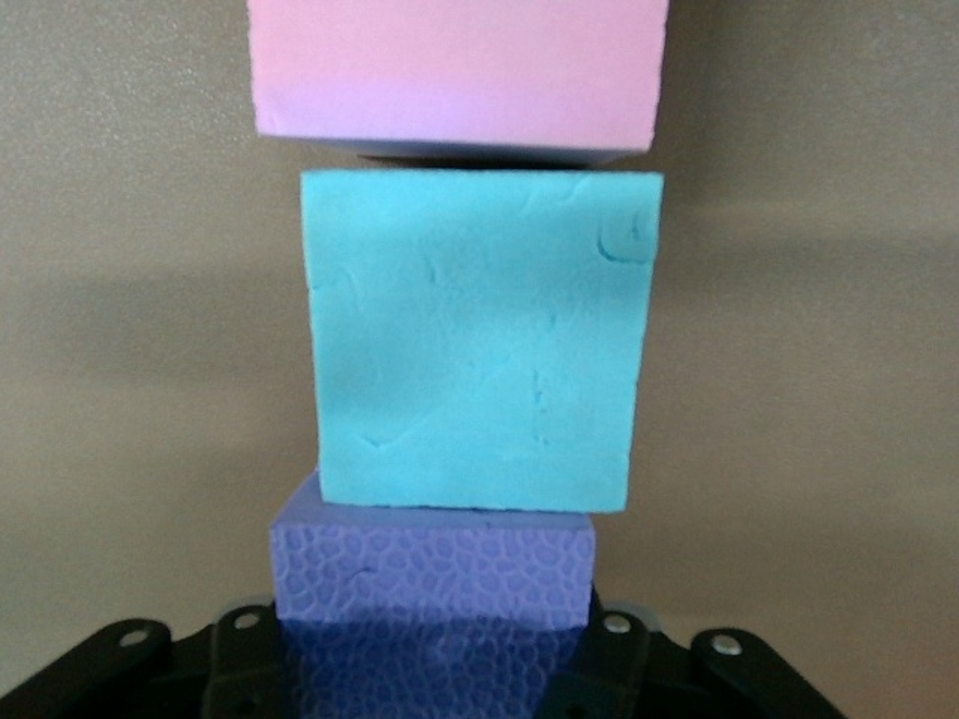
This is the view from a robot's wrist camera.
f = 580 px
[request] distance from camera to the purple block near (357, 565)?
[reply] 106 mm
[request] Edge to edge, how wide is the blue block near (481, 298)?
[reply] 56 mm
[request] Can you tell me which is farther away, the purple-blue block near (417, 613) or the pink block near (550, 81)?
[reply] the purple-blue block
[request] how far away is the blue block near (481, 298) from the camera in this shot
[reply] 97 mm
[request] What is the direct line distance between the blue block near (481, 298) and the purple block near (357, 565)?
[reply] 54 mm
